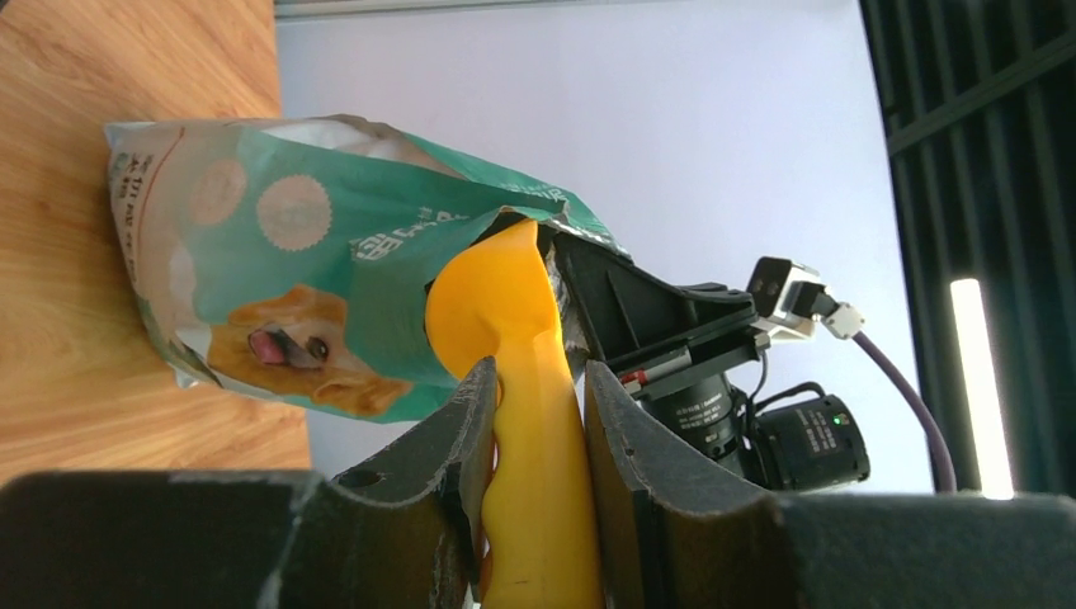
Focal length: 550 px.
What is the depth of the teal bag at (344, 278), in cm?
33.2
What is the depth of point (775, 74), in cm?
87.7
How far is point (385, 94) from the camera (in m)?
0.839
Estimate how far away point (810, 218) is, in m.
0.863
